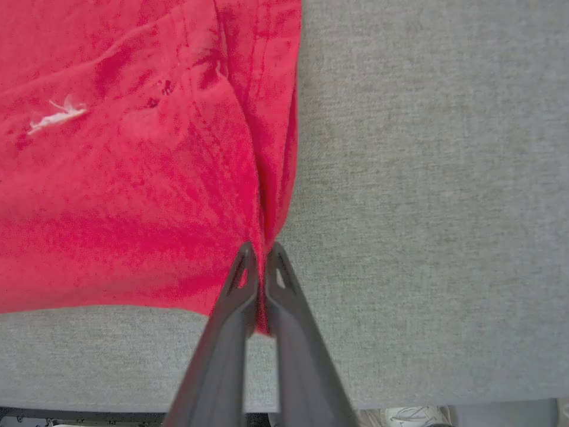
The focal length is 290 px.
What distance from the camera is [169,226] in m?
0.118

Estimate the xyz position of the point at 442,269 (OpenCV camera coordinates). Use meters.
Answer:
(0.067, 0.024, 0.130)

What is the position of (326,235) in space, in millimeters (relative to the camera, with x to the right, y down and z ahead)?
(17, 9, 127)

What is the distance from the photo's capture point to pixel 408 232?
0.417 ft

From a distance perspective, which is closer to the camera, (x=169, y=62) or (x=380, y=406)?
(x=169, y=62)

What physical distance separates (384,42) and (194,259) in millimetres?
119

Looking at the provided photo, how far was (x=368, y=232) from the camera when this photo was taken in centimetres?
12.7

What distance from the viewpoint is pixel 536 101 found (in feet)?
0.403

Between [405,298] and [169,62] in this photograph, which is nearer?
[169,62]

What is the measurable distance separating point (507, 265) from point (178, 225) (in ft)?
0.461

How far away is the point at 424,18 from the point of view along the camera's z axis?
0.120 meters

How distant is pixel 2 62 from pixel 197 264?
0.123 meters

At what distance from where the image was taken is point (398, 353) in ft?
0.448

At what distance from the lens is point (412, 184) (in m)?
0.125

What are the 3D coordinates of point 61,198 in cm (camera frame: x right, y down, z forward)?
(-9.2, -0.6, 11.2)

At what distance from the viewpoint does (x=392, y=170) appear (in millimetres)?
124

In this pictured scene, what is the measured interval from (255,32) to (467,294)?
0.141 metres

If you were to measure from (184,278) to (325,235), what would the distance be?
0.210 feet

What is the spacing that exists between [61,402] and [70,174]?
0.437 ft

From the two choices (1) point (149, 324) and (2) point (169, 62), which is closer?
(2) point (169, 62)

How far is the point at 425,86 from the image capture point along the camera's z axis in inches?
4.77
